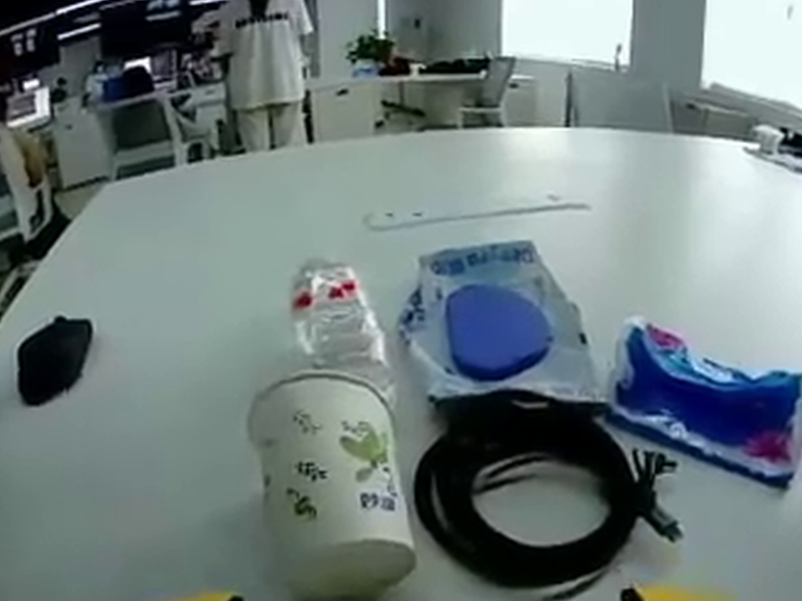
the paper cup measured length = 0.098 meters
the paper cup_width = 0.055 meters
more distant: the black mouse or the paper cup = the black mouse
the blue wipes pack at [690, 403] range from camera = 0.297 meters
the blue wipes pack at [690, 403] distance from the paper cup at [317, 423] = 0.228 meters
